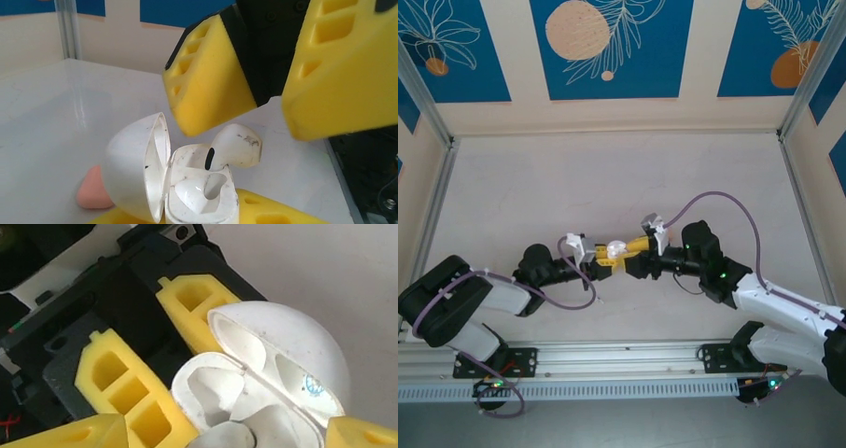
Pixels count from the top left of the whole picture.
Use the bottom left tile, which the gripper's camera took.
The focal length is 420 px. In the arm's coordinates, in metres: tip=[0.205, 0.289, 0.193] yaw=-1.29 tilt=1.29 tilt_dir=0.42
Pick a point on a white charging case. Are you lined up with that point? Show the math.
White charging case: pixel (278, 439)
Going straight down, the gripper lands at: (233, 442)
Gap right in the picture ≈ 0.007 m
Gap up in the picture ≈ 0.004 m
Picture right, in the arm's axes = (cos(yaw), sin(yaw)) = (cos(-1.29), sin(-1.29)) = (0.277, -0.961)
Picture up, in the arm's axes = (-sin(yaw), cos(yaw)) = (0.961, 0.277)
Move = gap right · picture right + gap up · picture up = 0.007 · (0.277, -0.961) + 0.004 · (0.961, 0.277) = (0.006, -0.006) m
New position = tip + move = (0.205, 0.289) + (0.006, -0.006) = (0.211, 0.283) m
Length of the move = √(0.006² + (-0.006)²) = 0.008 m
Lined up (within 0.02 m)? 0.008 < 0.02, so yes
